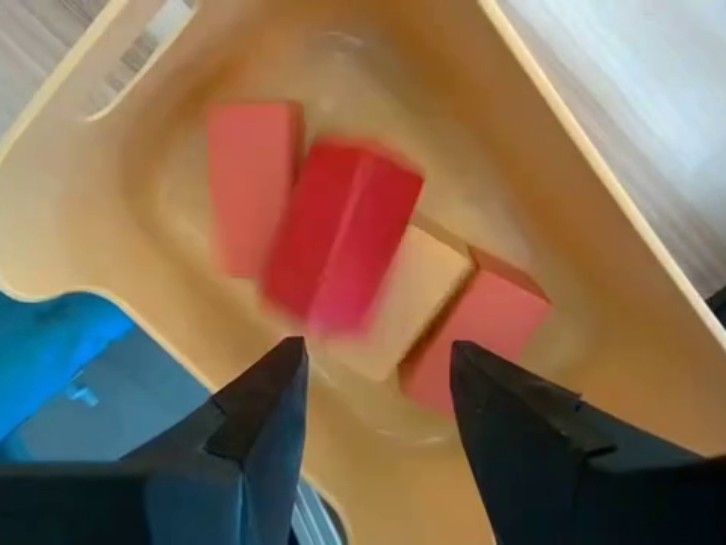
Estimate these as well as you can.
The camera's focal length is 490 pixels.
Q1. How far sideways, vertically and forward or back is the red block near <356, 191> from the tool tip in inches? No need to be exact.
A1. Move 0 inches left, 1 inch up and 2 inches forward.

